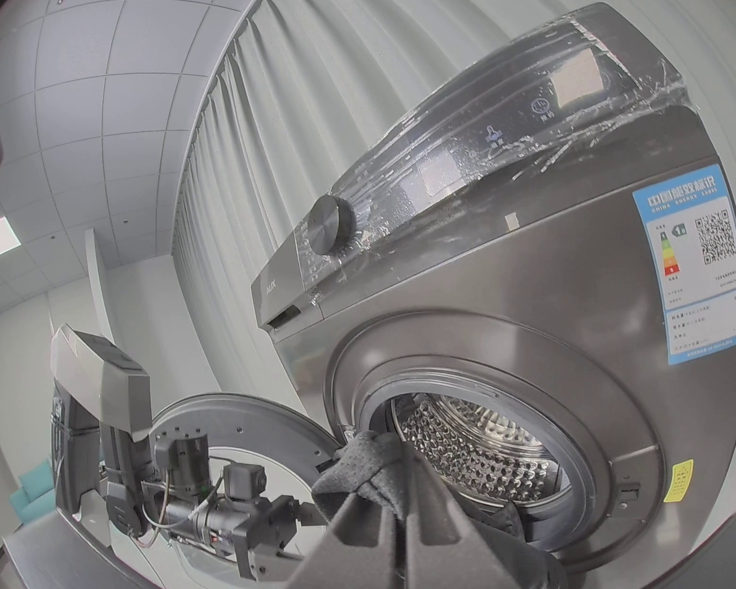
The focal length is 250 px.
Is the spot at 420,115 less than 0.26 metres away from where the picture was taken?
yes
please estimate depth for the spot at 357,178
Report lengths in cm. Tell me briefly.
Seen from the camera, the spot at 357,178 lies at a depth of 22.5 centimetres.
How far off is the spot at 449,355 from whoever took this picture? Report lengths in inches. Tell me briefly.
The estimated depth of the spot at 449,355 from the camera is 8.5 inches.
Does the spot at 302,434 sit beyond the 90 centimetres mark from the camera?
no
